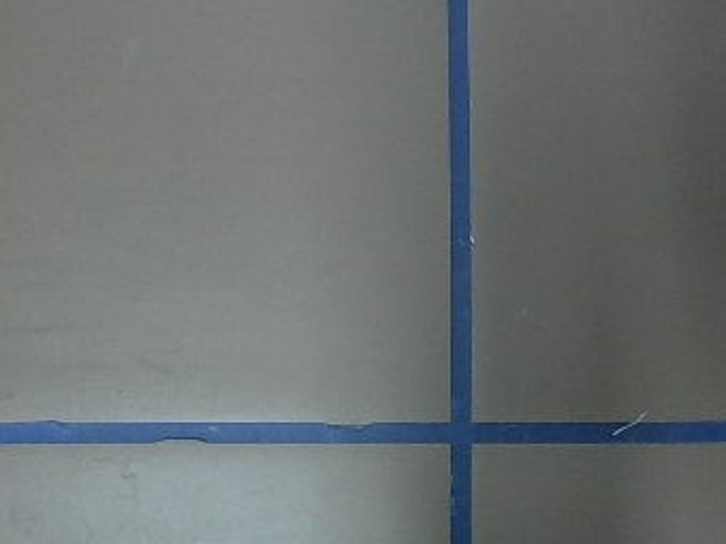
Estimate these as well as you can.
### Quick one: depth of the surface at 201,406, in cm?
47.2 centimetres

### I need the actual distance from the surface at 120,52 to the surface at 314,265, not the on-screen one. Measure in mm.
142 millimetres

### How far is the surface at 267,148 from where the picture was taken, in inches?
19.0 inches

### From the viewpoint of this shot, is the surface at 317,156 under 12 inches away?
no

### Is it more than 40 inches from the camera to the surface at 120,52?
no

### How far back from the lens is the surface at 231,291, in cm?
47.7 centimetres

